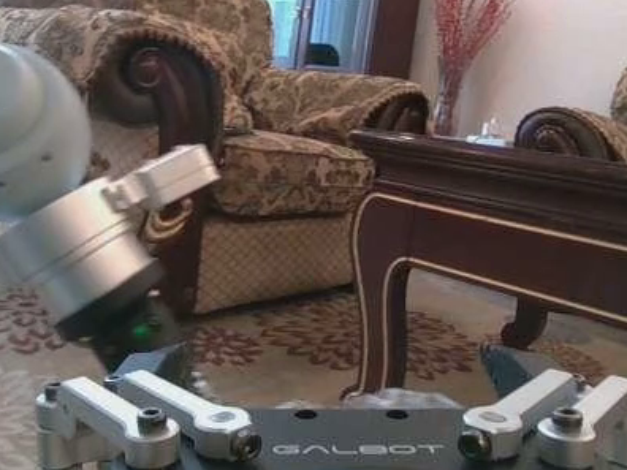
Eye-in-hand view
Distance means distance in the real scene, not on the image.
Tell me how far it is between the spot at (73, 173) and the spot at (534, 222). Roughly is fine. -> 0.7 m
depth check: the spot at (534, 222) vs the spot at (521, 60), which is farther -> the spot at (521, 60)
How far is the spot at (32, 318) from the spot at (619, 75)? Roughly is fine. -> 2.6 m
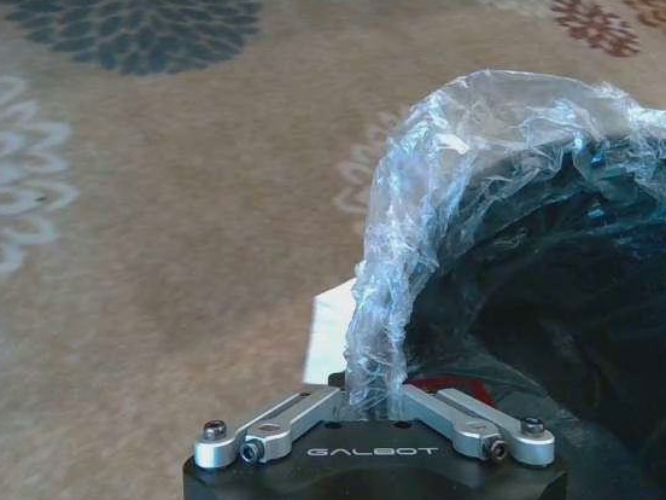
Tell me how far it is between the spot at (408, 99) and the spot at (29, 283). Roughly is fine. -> 0.6 m
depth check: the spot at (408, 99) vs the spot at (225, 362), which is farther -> the spot at (408, 99)
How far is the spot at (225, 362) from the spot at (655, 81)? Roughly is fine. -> 1.0 m
